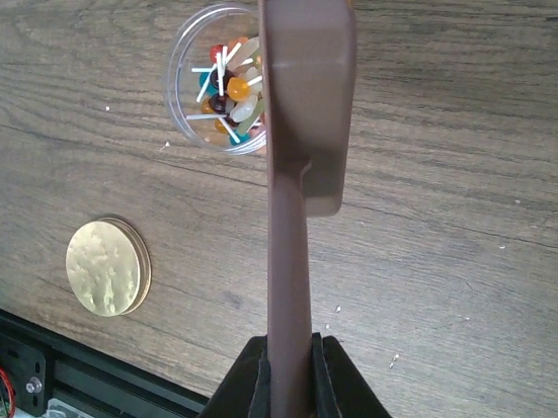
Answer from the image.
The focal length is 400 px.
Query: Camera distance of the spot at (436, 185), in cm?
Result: 24
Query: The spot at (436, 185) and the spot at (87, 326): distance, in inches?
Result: 13
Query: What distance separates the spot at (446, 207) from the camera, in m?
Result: 0.24
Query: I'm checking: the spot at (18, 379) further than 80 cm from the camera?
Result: Nope.
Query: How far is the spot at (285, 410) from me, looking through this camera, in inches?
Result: 3
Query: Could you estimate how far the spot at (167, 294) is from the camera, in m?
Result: 0.32
